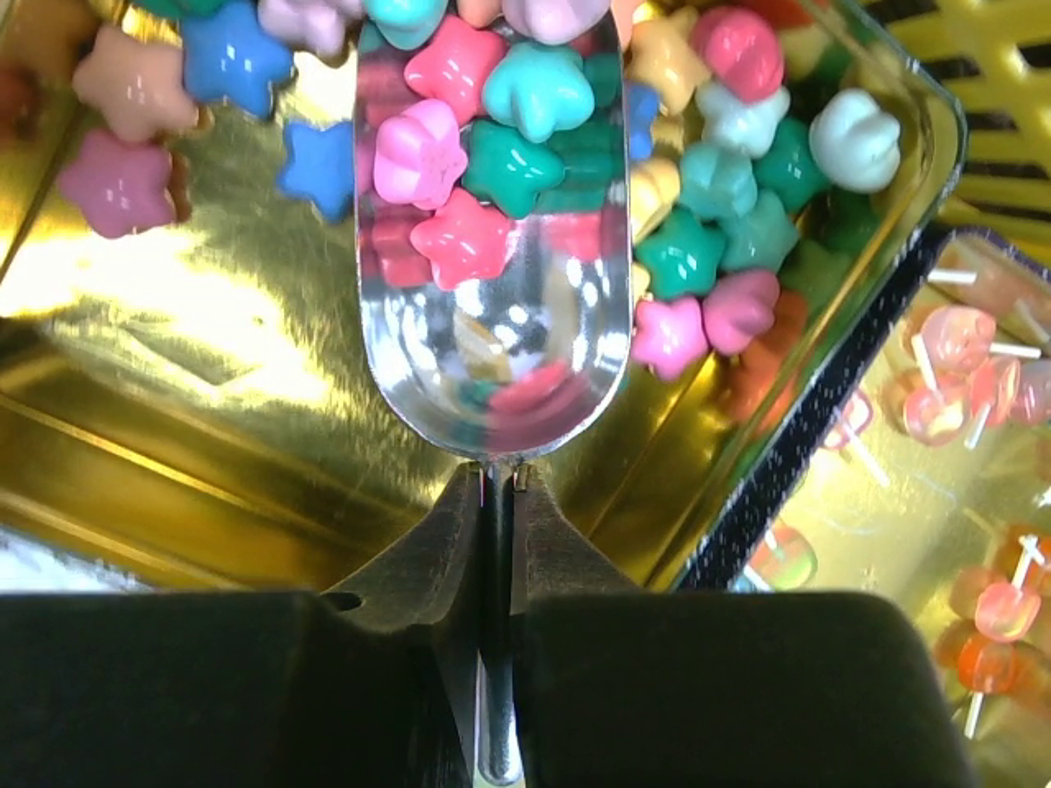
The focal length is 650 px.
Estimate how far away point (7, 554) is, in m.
0.17
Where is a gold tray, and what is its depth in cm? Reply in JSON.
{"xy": [202, 434], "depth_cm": 16.8}
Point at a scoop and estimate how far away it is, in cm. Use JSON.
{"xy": [501, 365], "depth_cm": 14.1}
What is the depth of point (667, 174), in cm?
15.9
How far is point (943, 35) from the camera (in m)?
0.12
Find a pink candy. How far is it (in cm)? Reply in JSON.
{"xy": [421, 160], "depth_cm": 13.3}
